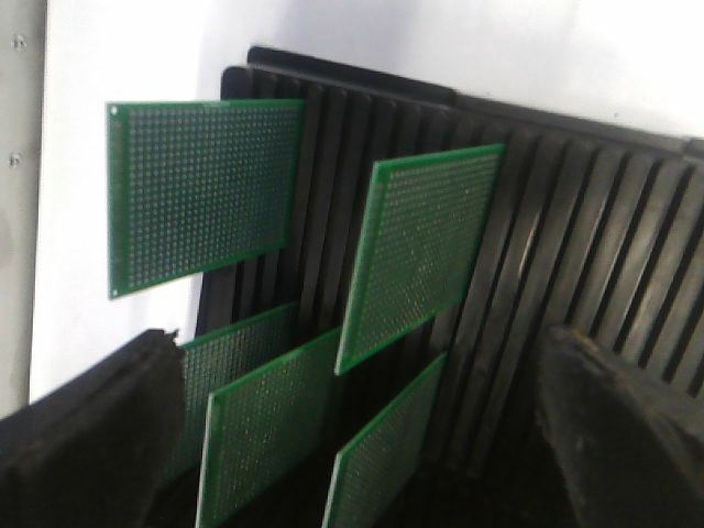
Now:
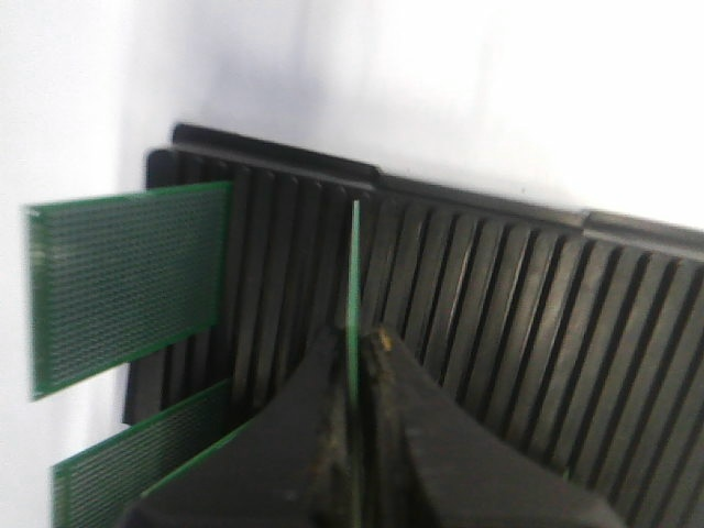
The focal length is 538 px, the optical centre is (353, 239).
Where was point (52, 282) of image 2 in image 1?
[130, 183]
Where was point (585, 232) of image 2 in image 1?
[684, 158]
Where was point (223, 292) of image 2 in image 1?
[293, 214]
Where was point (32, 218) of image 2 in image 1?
[111, 115]
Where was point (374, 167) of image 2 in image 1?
[452, 90]
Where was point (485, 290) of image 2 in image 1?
[567, 219]
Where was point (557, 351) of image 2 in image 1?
[643, 287]
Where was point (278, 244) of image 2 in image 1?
[349, 166]
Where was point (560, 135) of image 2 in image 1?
[663, 53]
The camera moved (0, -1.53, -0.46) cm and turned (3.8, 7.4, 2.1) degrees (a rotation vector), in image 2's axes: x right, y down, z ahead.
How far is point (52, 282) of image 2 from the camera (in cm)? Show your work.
Same point in image 1: (130, 183)
Lens distortion: small
Without the rotation = (130, 183) rotated by (-3.8, -7.4, -2.1) degrees = (43, 226)
Parallax in y = 226 - 282 = -56 px
Pixels from centre = 226 - 239 = -13 px
Depth = (focal length × move down - pixels from centre × move ahead) / parallax = (538 × (-1.53) - (-13) × (-0.46)) / (-56) = (-823.14 - 5.98) / (-56) = -829.12 / (-56) = 14.8 cm
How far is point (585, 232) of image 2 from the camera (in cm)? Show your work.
Same point in image 1: (684, 158)
Lens distortion: small
Without the rotation = (684, 158) rotated by (-3.8, -7.4, -2.1) degrees = (590, 188)
Parallax in y = 188 - 232 = -44 px
Pixels from centre = 188 - 239 = -51 px
Depth = (focal length × move down - pixels from centre × move ahead) / parallax = (538 × (-1.53) - (-51) × (-0.46)) / (-44) = (-823.14 - 23.46) / (-44) = -846.6 / (-44) = 19.2 cm
